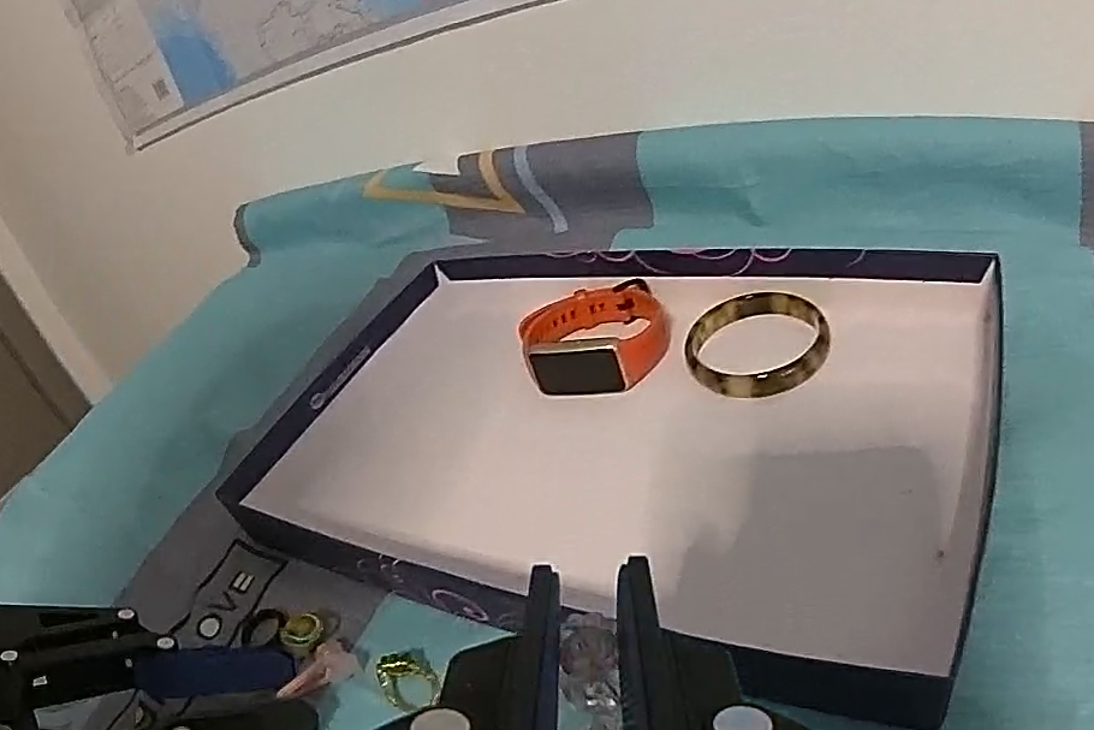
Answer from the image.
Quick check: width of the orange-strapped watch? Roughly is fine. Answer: 6 cm
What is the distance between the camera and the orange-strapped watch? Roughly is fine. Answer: 31 cm
